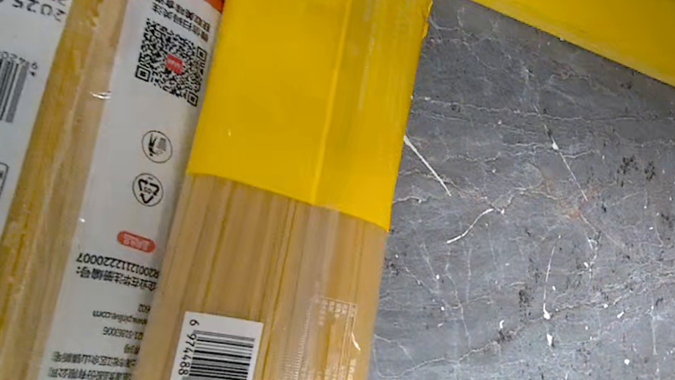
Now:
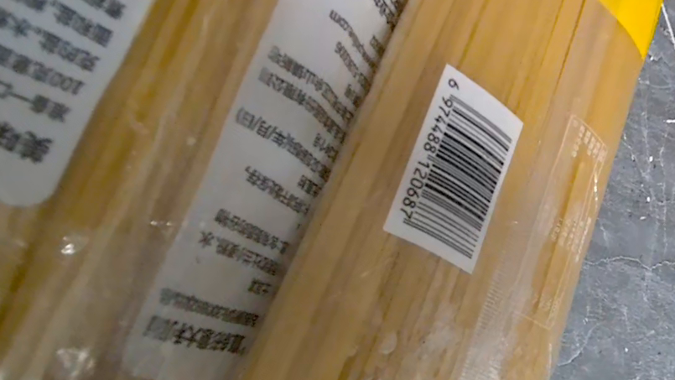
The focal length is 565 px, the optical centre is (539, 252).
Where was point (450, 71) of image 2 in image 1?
[190, 315]
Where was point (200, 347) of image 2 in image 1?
out of view
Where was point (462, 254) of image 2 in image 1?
out of view
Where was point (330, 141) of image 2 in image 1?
out of view
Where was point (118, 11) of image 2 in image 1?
out of view
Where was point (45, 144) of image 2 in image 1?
out of view
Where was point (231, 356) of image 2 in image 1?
out of view
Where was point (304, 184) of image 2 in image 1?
out of view
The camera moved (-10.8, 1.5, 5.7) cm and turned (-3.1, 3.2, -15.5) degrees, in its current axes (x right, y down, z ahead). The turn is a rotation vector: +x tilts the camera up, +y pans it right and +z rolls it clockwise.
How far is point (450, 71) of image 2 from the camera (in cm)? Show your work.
In image 1: (190, 315)
Lens distortion: small, but non-square pixels can throw off triangulation
Estimated depth ≈ 13.0 cm
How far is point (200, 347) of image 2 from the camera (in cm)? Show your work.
In image 1: out of view, so can't triangulate
Estimated depth ≈ 10.3 cm
